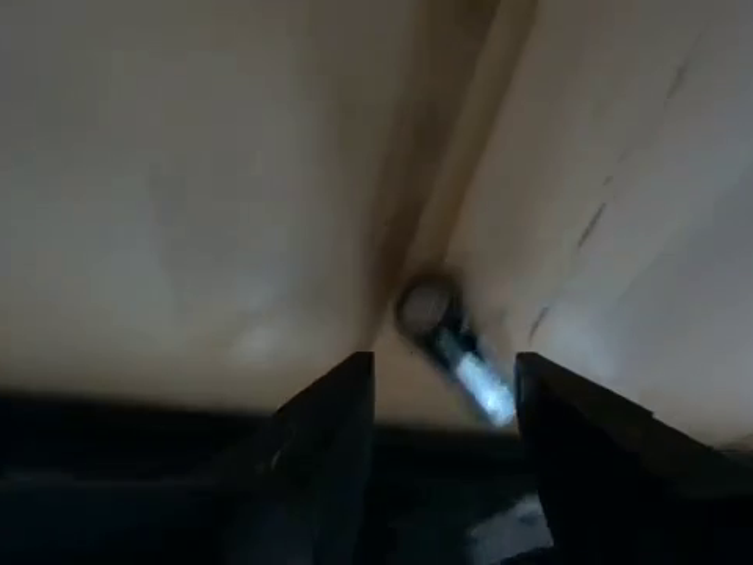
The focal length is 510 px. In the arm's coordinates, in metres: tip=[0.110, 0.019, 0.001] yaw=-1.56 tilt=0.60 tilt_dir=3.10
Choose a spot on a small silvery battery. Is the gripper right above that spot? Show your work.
Small silvery battery: at (454, 341)
Going straight down, the gripper lands at: (440, 339)
Gap right in the picture ≈ 0.003 m
Gap up in the picture ≈ -0.001 m
Picture right, in the arm's axes = (cos(yaw), sin(yaw)) = (cos(-1.56), sin(-1.56)) = (0.011, -1.000)
Picture up, in the arm's axes = (-sin(yaw), cos(yaw)) = (1.000, 0.011)
Move = gap right · picture right + gap up · picture up = 0.003 · (0.011, -1.000) + (-0.001) · (1.000, 0.011) = (-0.001, -0.003) m
Goal = tip + move = (0.110, 0.019) + (-0.001, -0.003) = (0.109, 0.016) m
Length of the move = √((-0.001)² + (-0.003)²) = 0.003 m
Lined up (within 0.02 m)? 0.003 < 0.02, so yes
